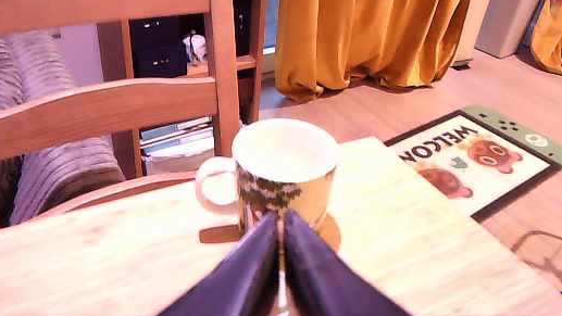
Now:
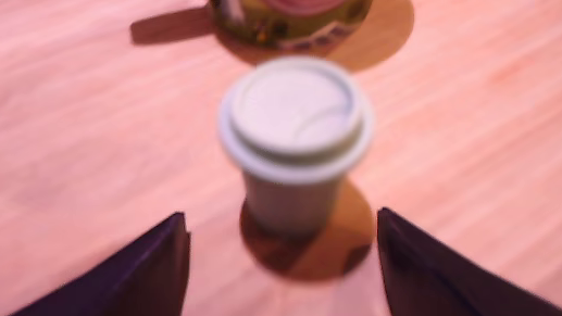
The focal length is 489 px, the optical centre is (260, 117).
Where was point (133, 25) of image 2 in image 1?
[200, 231]
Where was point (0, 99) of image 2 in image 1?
[138, 265]
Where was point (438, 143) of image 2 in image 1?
hidden
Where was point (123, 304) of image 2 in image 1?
on the gripper
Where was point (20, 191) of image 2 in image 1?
[149, 312]
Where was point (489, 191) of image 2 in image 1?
out of view
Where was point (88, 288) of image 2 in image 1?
on the gripper
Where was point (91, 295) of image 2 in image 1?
on the gripper
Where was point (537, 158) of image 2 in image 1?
out of view
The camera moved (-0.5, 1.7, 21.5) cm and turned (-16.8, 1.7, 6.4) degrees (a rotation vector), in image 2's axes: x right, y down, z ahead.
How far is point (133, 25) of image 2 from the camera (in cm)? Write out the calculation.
In image 1: (200, 231)
Lens distortion: small
With the camera's turn undone = (200, 231) rotated by (16.8, -1.7, -6.4) degrees = (192, 93)
Disparity in y = 93 - 25 = 68 px
Pixels from centre = 93 - 117 = -24 px
Depth = (focal length · move down - pixels from centre · move ahead) / disparity = (489 · 1.7 - (-24) · 21.5) / 68 = (831.3 - (-516)) / 68 = 1347.3 / 68 = 19.8 cm
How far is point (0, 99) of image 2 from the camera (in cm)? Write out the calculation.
In image 1: (138, 265)
Lens distortion: small
With the camera's turn undone = (138, 265) rotated by (16.8, -1.7, -6.4) degrees = (137, 131)
Disparity in x = 137 - 0 = 137 px
Pixels from centre = 137 - 260 = -123 px
Depth = (focal length · move right - pixels from centre · move ahead) / disparity = (489 · (-0.5) - (-123) · 21.5) / 137 = (-244.5 - (-2644.5)) / 137 = 2400 / 137 = 17.5 cm
